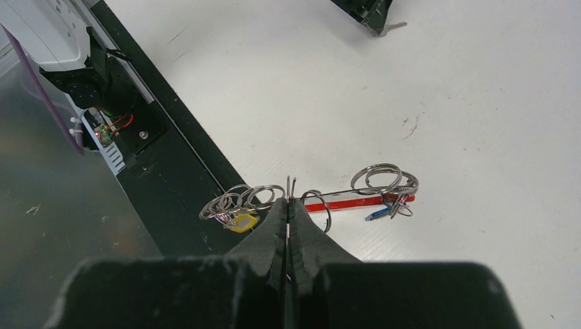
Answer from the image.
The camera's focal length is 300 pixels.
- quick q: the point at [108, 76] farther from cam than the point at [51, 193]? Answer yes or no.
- No
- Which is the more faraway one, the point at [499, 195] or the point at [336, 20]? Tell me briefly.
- Probably the point at [336, 20].
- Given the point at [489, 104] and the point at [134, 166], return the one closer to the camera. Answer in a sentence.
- The nearer one is the point at [489, 104].
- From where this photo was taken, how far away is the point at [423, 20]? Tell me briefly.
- Roughly 455 mm.
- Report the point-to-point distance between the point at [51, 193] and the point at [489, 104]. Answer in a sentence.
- I get 708 mm.
